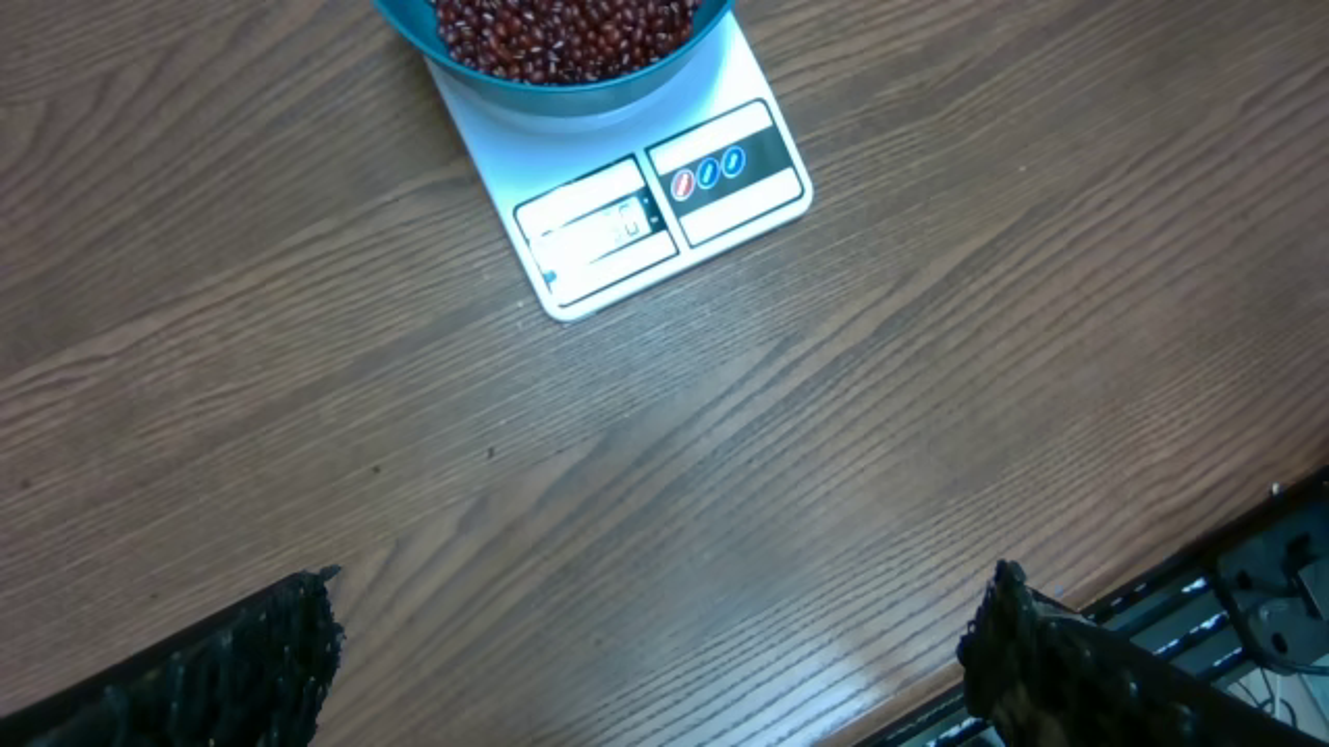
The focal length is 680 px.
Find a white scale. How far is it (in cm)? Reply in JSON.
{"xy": [634, 187], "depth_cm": 33.9}
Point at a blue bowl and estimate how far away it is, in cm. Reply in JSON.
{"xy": [565, 96], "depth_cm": 26.0}
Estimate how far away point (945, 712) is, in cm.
34.2
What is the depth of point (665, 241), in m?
0.34
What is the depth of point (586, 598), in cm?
34.3
